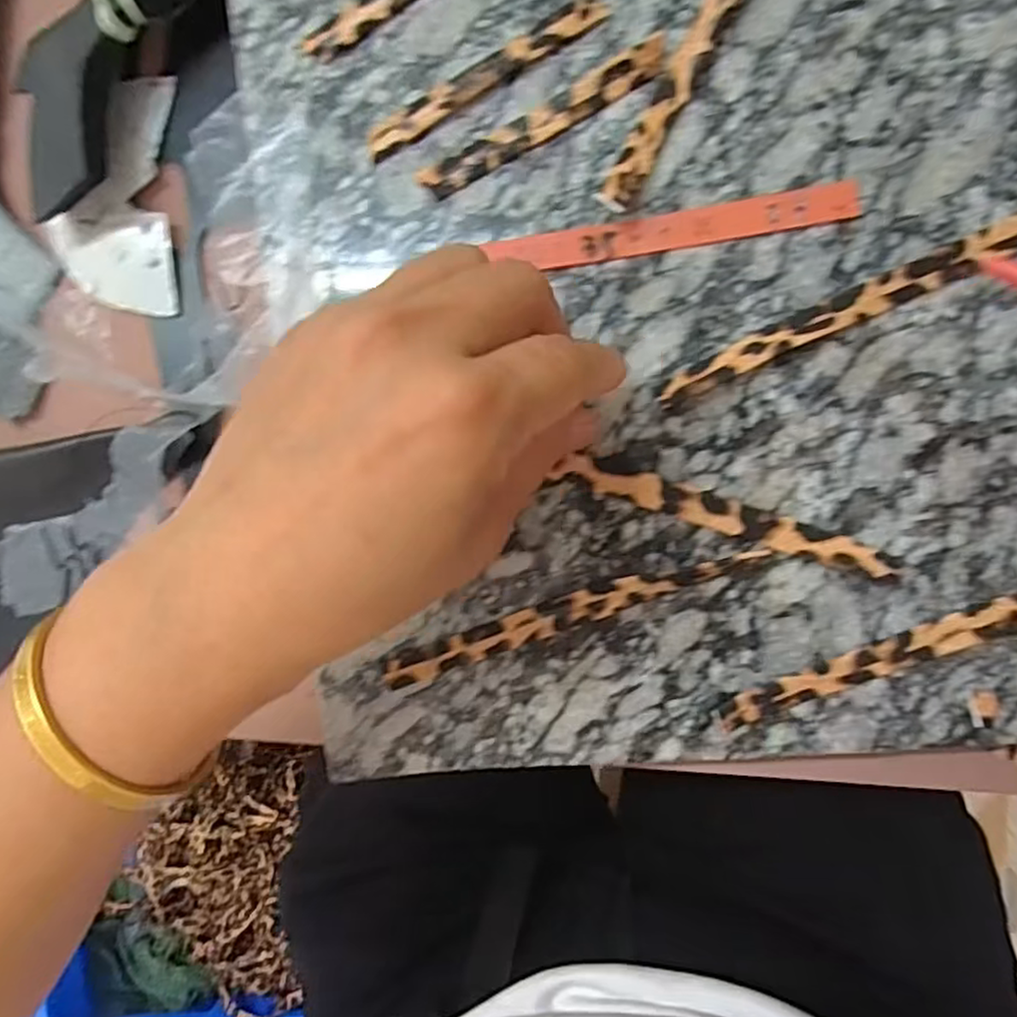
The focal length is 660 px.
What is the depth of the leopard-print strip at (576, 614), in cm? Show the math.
Edge pixels: (385, 684), (763, 549)
Actual span ≈ 13.4 cm
Span in the image = √((763 − 385)² + (684 − 549)²) = 401 px
Depth = focal length × actual span / span in the image = 660 × 13.4 / 401 = 22.1 cm
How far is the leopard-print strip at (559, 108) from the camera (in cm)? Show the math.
Edge pixels: (428, 191), (666, 49)
Actual span ≈ 9.2 cm
Span in the image = √((666 − 428)² + (191 − 49)²) = 277 px
Depth = focal length × actual span / span in the image = 660 × 9.2 / 277 = 21.9 cm
